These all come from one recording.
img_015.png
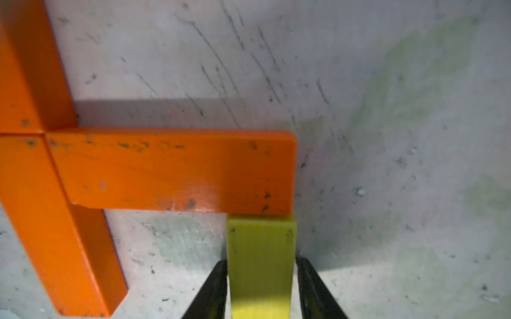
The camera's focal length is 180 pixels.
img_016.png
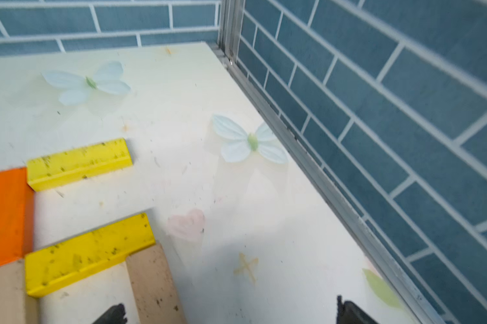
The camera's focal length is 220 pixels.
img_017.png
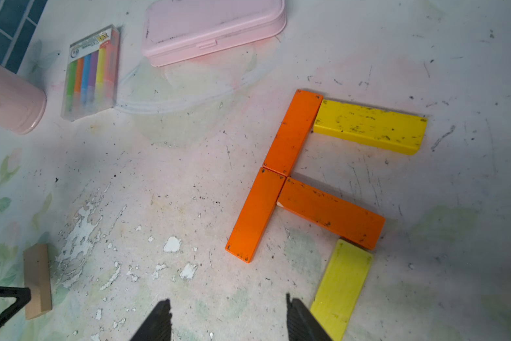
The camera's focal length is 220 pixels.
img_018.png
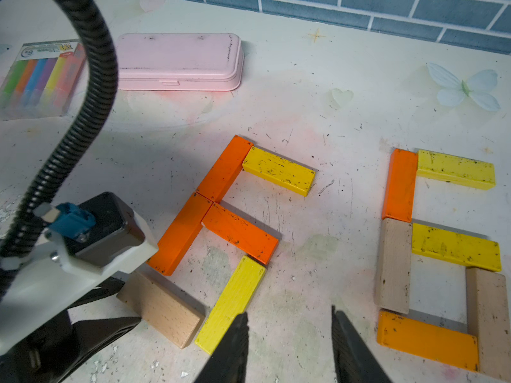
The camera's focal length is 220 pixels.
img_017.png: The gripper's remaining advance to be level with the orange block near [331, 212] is 110 millimetres.
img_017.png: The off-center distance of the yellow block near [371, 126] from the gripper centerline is 138 millimetres right.
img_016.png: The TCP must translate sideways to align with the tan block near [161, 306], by 49 millimetres left.
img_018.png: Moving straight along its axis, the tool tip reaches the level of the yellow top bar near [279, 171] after 197 millimetres.
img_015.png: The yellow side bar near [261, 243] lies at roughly 72 millimetres from the camera.
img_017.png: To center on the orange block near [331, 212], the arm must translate right.
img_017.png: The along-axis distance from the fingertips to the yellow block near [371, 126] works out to 147 millimetres.
